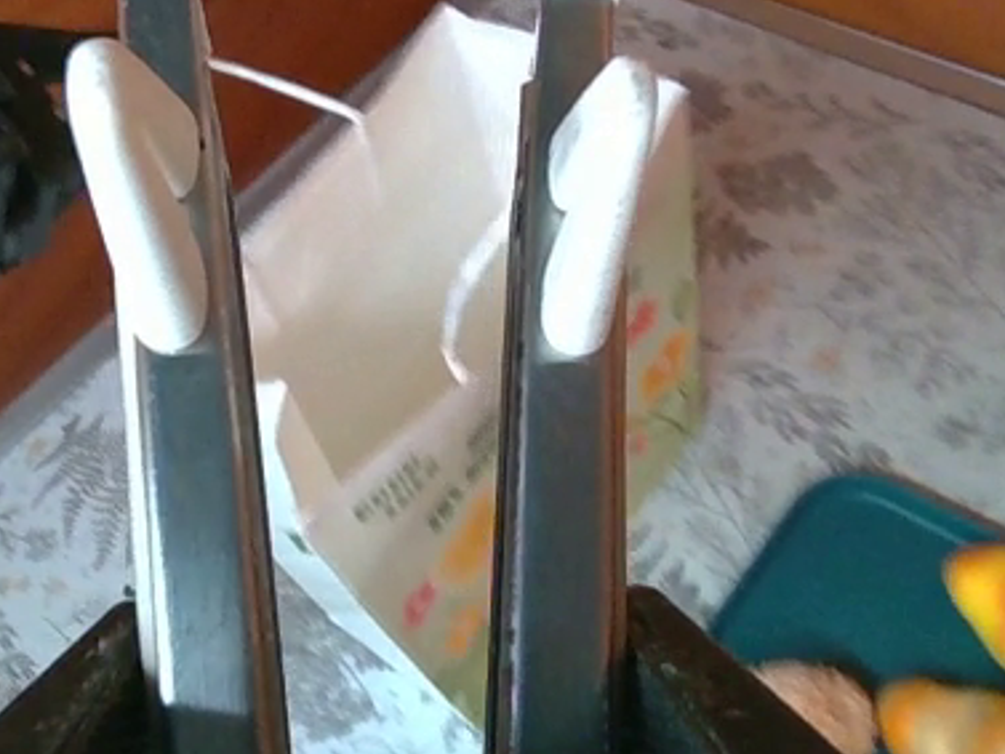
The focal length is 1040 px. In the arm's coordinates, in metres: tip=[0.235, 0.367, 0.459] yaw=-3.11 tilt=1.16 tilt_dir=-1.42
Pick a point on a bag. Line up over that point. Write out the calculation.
Bag: pixel (414, 339)
Going straight down, the gripper lands at: (385, 642)
Offset right in the picture ≈ -0.067 m (as if seen from straight overhead; perspective puts the point's pixel right of the landing spot)
Offset up in the picture ≈ 0.261 m
Picture right, in the arm's axes = (cos(yaw), sin(yaw)) = (cos(-3.11), sin(-3.11)) = (-1.000, -0.032)
Picture up, in the arm's axes = (-sin(yaw), cos(yaw)) = (0.032, -1.000)
Move = offset right · picture right + offset up · picture up = -0.067 · (-1.000, -0.032) + 0.261 · (0.032, -1.000) = (0.075, -0.259) m
Goal = tip + move = (0.235, 0.367) + (0.075, -0.259) = (0.310, 0.108) m
Distance to move = √(0.075² + (-0.259)²) = 0.270 m
Lined up to begin with (within 0.02 m)? 0.270 ≥ 0.02, so no
